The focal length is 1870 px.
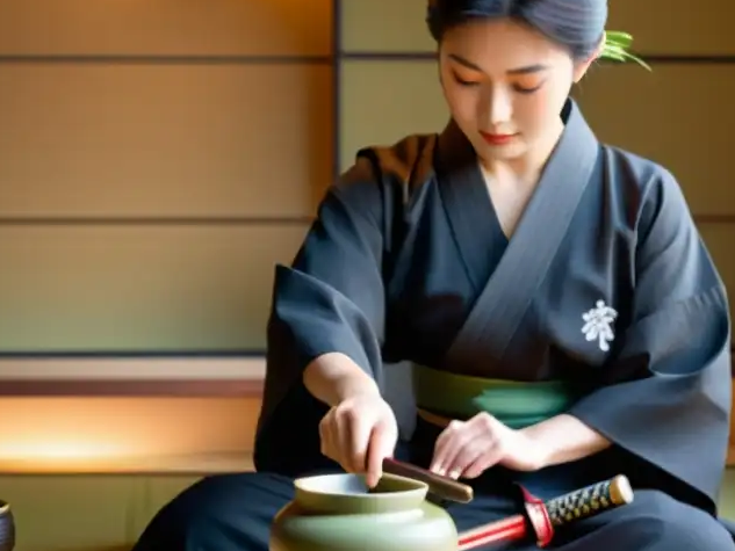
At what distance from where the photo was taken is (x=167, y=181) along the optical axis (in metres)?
5.28

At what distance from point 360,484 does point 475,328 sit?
509mm

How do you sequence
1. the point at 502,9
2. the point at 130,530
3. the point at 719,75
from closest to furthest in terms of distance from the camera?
the point at 502,9, the point at 130,530, the point at 719,75

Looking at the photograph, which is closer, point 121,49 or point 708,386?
point 708,386

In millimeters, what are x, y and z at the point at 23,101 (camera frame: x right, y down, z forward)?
(-963, -488, 5247)

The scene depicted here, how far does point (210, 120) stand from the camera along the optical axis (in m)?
5.27

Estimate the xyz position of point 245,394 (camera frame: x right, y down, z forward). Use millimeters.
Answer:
(-337, 331, 5169)

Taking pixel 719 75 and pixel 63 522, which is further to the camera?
pixel 719 75

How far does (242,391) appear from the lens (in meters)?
5.17

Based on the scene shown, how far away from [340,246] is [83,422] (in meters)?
2.21

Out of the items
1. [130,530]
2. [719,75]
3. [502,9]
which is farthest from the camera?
[719,75]

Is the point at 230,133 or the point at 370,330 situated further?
the point at 230,133

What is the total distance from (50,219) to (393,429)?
2.66 m

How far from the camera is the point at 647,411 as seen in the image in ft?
10.5

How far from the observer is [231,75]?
207 inches

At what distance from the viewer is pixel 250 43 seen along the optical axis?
5250mm

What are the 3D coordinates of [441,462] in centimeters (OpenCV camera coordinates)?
(12, 30, 299)

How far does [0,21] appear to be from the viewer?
5221mm

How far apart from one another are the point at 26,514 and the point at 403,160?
4.44 ft

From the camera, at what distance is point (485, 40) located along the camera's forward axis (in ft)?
10.1

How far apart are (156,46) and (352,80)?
1.91 ft

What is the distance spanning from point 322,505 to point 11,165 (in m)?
2.73

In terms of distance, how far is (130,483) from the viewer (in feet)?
15.2
